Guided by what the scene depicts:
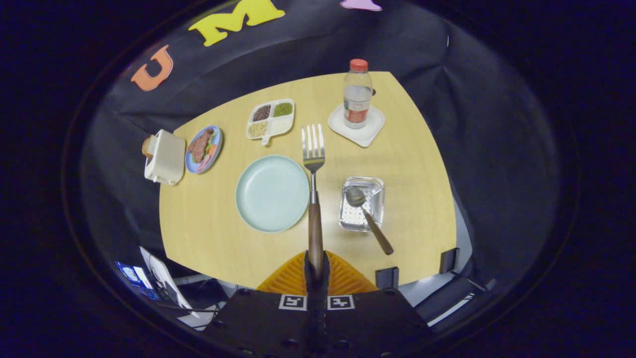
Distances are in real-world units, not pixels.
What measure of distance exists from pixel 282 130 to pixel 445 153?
3.154ft

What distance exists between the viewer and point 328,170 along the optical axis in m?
0.384

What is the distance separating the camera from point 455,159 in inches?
27.62

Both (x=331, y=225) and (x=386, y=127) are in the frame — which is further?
(x=386, y=127)

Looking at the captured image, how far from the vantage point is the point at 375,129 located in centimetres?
39.1

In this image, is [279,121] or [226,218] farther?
[279,121]

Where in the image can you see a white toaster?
(165, 156)

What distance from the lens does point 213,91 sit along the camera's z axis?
500 mm

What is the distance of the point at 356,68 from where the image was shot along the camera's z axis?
0.691ft

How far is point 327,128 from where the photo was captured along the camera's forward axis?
1.386 feet

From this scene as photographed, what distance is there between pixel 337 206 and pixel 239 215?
263 millimetres

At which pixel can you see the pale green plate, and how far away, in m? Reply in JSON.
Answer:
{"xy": [271, 193], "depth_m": 0.385}

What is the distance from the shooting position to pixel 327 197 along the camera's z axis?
1.199 ft

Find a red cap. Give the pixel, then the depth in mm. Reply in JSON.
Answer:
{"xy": [358, 65], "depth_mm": 199}

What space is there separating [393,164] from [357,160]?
9.1 centimetres

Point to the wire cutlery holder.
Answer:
[362,204]

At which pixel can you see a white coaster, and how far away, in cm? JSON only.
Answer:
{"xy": [363, 136], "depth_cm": 39.0}

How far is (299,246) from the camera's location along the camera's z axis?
1.125ft

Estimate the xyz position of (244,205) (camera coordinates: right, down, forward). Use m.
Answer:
(-0.203, 0.069, 0.380)

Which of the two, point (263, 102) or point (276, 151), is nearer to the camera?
point (276, 151)

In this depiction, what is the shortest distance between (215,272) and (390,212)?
559 millimetres

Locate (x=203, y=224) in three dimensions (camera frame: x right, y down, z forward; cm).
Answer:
(-38.3, 15.7, 39.0)

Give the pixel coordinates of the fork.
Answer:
[313, 148]
